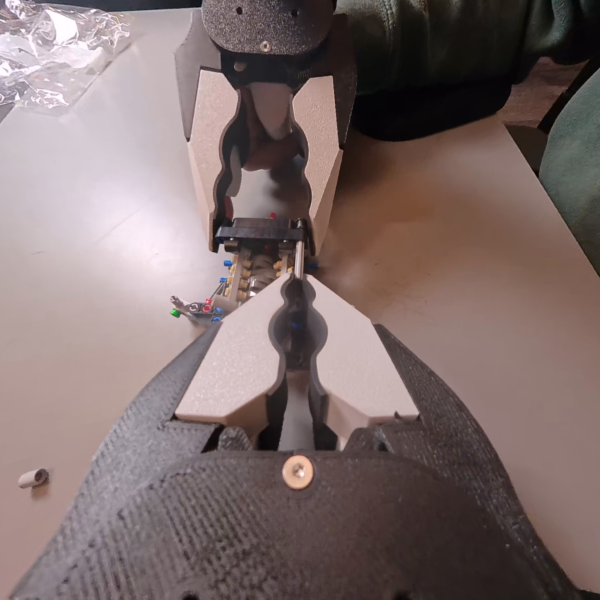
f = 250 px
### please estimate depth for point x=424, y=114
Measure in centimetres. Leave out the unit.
25.5

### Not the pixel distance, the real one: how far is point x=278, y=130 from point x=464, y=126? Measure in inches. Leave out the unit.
8.5

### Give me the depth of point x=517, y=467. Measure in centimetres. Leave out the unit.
13.6

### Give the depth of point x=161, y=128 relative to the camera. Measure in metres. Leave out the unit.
0.282

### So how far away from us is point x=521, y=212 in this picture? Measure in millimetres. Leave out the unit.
214

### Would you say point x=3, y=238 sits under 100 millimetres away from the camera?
No.

